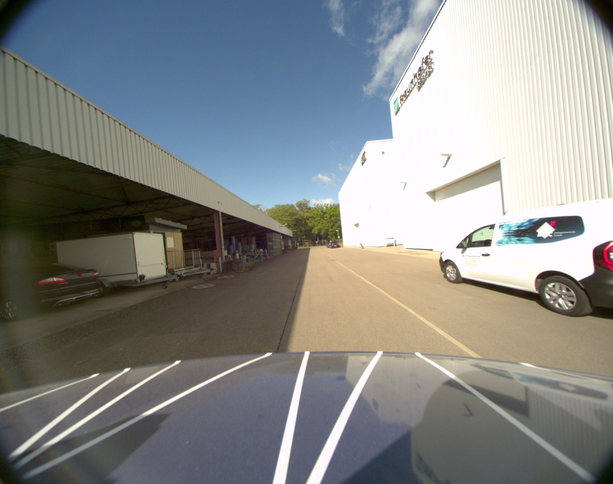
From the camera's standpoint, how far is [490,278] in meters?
4.79

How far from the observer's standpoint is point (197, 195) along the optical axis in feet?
35.4

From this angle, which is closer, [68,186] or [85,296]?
[85,296]

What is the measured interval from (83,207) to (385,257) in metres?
20.2

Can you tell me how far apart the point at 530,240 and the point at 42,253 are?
2027 cm

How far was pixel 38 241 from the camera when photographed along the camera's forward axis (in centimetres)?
1165

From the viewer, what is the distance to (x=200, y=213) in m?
20.2

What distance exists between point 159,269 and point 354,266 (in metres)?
10.3

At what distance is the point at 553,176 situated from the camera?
298 inches

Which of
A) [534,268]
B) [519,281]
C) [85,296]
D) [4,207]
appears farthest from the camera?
[4,207]

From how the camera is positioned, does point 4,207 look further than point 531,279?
Yes

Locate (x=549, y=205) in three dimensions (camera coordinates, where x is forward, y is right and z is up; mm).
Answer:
(7781, 8752, 1393)

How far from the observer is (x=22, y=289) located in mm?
5520

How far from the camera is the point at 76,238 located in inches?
405

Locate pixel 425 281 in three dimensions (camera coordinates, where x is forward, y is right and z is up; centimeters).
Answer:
(737, 401, -126)

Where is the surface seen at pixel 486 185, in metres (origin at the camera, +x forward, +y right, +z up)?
(11.27, 9.35, 3.09)

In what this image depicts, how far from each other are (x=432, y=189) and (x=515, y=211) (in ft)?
20.9

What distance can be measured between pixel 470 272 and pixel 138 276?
1094cm

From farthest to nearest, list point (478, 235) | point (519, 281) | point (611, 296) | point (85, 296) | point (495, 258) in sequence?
point (85, 296)
point (478, 235)
point (495, 258)
point (519, 281)
point (611, 296)

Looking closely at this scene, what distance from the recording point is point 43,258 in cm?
1184

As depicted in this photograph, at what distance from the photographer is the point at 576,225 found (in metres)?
3.33

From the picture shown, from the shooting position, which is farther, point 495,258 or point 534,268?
point 495,258

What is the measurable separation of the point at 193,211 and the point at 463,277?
19549 millimetres
